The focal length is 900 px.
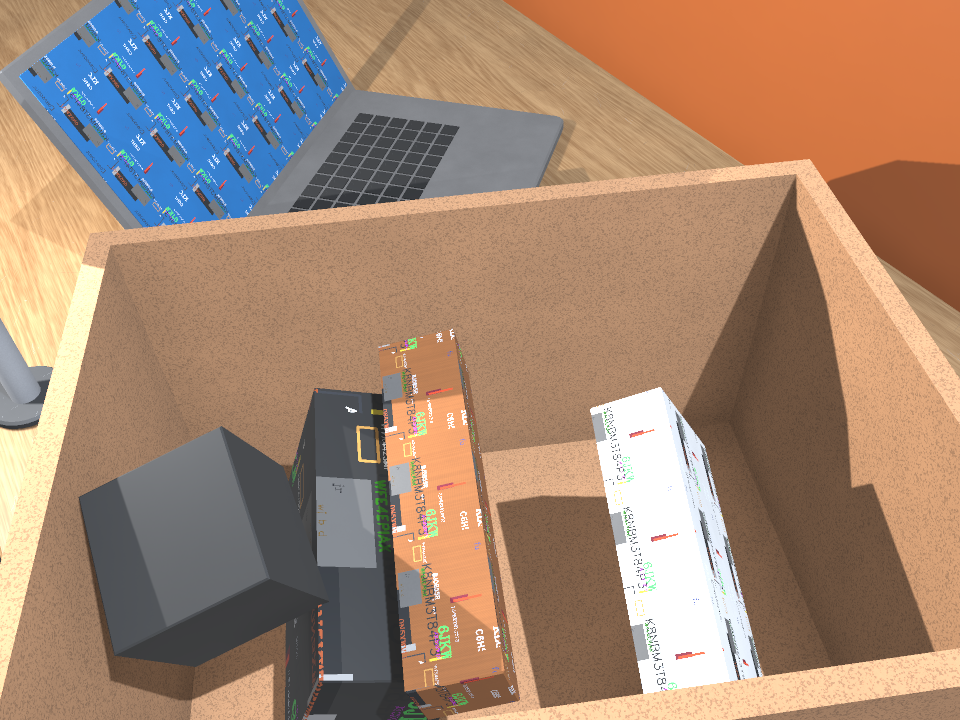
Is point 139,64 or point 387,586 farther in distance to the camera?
point 139,64

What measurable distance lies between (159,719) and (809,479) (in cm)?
38.4

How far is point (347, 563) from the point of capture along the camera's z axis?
16.91 inches

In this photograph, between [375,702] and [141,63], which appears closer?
[375,702]

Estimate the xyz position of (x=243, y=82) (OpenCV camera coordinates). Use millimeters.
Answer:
(-220, -259, 835)

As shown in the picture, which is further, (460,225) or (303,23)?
(303,23)

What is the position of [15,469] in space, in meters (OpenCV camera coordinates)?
(-0.337, 0.079, 0.650)

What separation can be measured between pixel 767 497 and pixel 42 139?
816 millimetres

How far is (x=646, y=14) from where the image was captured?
92.0cm

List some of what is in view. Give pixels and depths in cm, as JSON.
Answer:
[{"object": "laptop", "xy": [250, 117], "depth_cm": 83.7}]

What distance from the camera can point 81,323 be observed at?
1.417 feet

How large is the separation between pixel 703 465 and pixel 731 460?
152 mm

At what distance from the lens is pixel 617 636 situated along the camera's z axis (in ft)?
1.784

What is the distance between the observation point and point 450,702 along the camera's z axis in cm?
38.8

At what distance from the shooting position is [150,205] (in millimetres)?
724

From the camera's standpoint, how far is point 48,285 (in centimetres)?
79.0

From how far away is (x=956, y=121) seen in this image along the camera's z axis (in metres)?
0.667

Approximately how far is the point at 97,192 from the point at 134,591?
423mm
